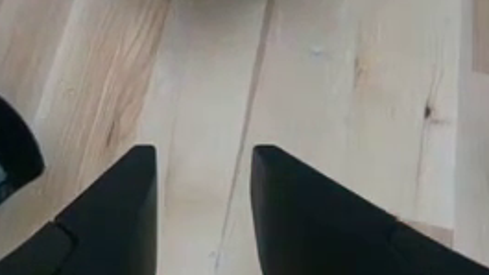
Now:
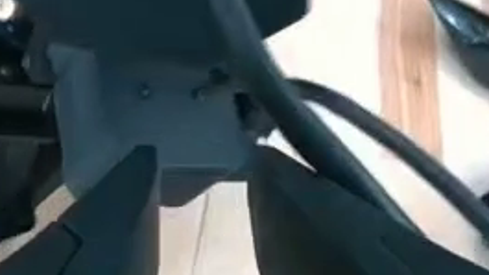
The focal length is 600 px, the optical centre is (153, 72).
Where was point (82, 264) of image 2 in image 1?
on the gripper
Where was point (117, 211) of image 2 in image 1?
on the gripper
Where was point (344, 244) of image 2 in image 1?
on the gripper
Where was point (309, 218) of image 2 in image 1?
on the gripper
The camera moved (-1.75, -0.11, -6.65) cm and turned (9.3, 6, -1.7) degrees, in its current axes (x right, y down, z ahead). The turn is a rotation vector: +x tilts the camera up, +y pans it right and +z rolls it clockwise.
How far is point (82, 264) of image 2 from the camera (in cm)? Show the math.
Match in image 1: it moves with the camera, so can't triangulate
Estimated depth ~ 6.4 cm
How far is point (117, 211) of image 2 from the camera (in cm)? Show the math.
Match in image 1: it moves with the camera, so can't triangulate
Estimated depth ~ 7.8 cm
